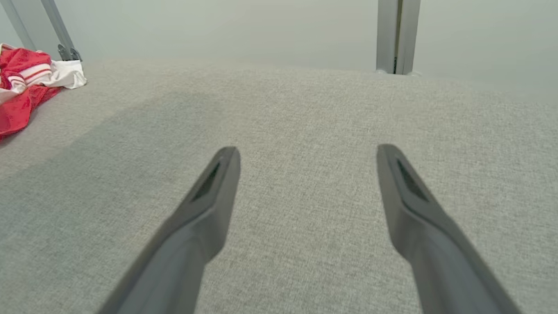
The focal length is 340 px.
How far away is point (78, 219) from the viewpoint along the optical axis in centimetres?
26.6

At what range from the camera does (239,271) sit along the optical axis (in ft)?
0.69

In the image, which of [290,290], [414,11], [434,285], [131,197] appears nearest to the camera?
[434,285]

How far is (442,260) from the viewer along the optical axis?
0.07 m

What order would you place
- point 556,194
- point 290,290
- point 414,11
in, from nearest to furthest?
point 290,290 < point 556,194 < point 414,11

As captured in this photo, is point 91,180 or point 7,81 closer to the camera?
point 91,180

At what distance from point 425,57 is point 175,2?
1.983 feet

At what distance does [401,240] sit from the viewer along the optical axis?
87 millimetres

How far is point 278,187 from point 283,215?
1.06 inches

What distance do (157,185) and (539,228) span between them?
26.8cm

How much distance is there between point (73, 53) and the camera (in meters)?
1.11

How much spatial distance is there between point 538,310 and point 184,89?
386 millimetres

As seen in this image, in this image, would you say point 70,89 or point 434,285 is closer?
point 434,285

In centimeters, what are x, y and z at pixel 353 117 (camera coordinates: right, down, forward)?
(7.1, -3.7, 32.0)

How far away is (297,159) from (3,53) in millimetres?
474

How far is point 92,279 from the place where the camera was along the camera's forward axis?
0.738 feet

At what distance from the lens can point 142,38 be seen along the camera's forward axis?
94.9 centimetres

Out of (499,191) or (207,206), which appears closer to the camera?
(207,206)

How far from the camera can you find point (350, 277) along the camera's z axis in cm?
19.7

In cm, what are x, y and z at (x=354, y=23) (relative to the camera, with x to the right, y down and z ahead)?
(15.5, -27.0, 67.1)

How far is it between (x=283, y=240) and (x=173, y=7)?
0.80m

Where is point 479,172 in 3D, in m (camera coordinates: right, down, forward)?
(0.147, 0.012, 0.244)

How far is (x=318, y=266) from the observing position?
0.20 meters
